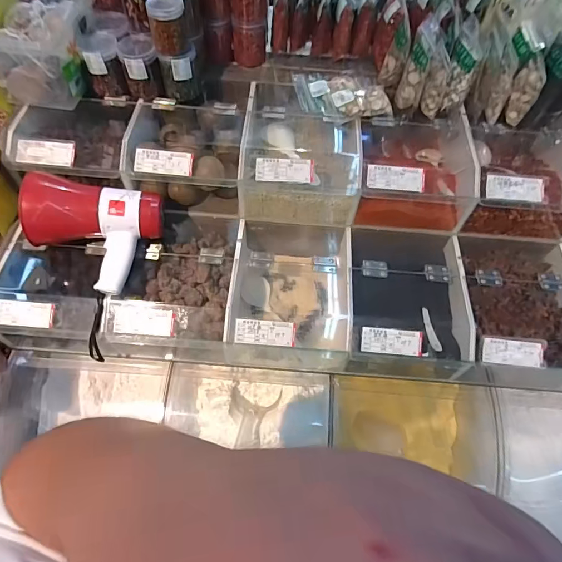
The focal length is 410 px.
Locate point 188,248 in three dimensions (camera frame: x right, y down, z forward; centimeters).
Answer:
(-17.1, -6.0, 75.5)

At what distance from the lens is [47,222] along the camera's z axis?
647 mm

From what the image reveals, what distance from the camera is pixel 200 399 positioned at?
811mm

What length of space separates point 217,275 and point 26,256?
0.335 meters

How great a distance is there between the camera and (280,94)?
757 mm

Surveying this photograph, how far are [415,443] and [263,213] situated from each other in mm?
659

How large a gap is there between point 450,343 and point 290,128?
19.27 inches

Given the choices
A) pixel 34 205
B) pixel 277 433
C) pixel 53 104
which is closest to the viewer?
pixel 34 205

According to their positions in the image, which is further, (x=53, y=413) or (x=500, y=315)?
(x=53, y=413)

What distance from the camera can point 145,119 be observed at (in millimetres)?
742

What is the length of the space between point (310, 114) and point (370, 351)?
1.423 ft

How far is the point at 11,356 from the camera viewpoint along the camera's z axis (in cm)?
75.2

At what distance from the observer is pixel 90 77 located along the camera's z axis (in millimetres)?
711

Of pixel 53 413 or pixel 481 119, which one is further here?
pixel 53 413

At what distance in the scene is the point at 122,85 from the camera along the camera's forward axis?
721mm

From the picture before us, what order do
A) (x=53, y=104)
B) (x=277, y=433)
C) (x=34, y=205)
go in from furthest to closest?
(x=277, y=433)
(x=53, y=104)
(x=34, y=205)

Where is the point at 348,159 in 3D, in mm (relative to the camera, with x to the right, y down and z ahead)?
(127, -227, 761)

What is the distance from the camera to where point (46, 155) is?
66.9 cm

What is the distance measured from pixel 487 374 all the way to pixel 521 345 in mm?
140

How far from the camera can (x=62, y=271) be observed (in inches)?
27.91

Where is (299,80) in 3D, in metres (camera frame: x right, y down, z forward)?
(0.034, -0.369, 0.748)

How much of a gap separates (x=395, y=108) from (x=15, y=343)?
2.591 ft

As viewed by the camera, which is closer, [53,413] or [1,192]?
[1,192]
